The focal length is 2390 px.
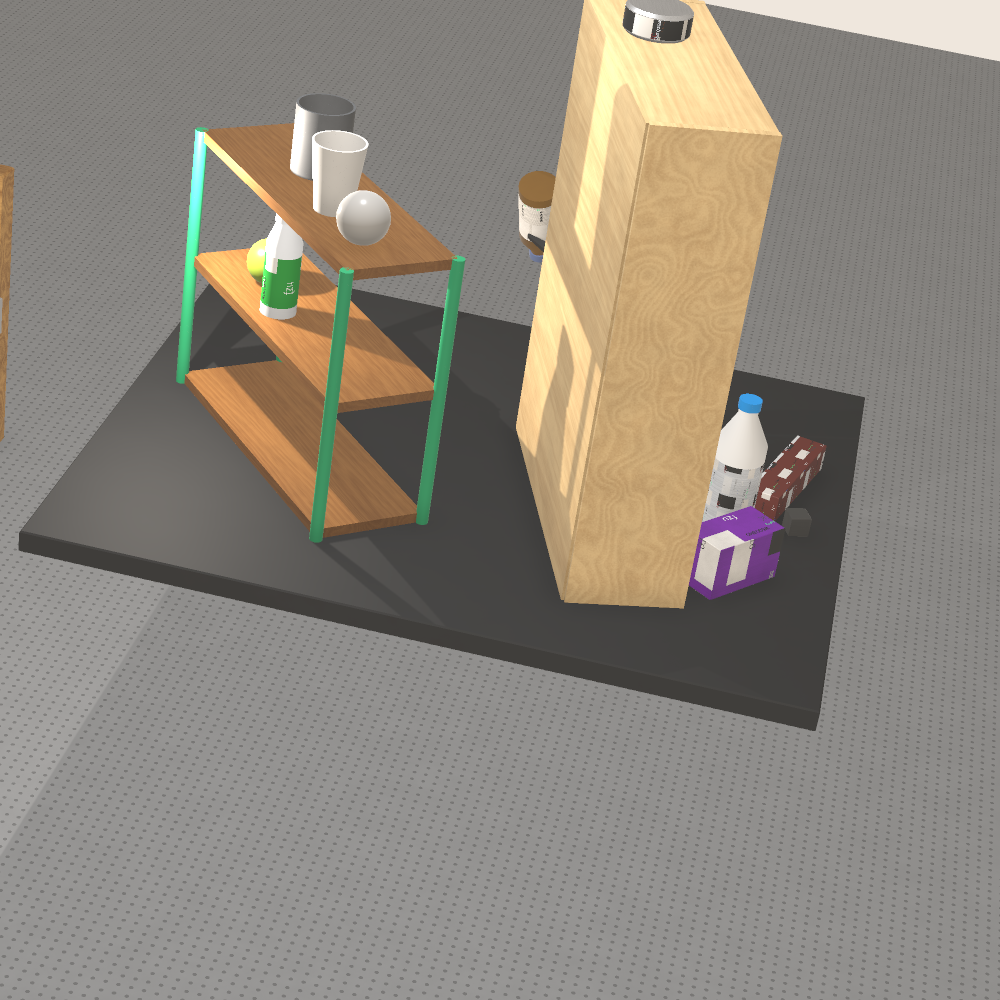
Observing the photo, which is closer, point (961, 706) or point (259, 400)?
point (259, 400)

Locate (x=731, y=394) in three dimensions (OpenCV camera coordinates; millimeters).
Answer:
(344, -157, 3560)

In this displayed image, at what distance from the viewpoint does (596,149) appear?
2940mm

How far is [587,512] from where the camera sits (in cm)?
293.0

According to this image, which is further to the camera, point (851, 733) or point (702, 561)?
point (851, 733)

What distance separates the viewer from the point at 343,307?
2.872 metres

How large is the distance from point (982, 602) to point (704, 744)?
0.817 m

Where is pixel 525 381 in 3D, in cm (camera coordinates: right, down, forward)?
(3.5, -16.4, 332.4)

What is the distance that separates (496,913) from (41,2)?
12.953ft

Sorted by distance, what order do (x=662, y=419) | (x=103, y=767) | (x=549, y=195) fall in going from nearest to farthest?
(x=662, y=419)
(x=549, y=195)
(x=103, y=767)

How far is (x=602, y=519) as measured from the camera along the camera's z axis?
2.938 meters

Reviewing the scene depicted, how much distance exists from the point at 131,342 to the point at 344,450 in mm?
1914

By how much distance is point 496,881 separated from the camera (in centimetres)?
366.4

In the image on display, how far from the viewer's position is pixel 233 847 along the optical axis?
11.967 feet

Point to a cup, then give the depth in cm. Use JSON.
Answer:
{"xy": [336, 168], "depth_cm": 294.5}

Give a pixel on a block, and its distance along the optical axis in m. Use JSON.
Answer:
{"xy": [796, 522], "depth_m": 3.206}

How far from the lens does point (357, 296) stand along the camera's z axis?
12.051 ft

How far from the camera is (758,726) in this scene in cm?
412.3

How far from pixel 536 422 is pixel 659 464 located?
355 millimetres
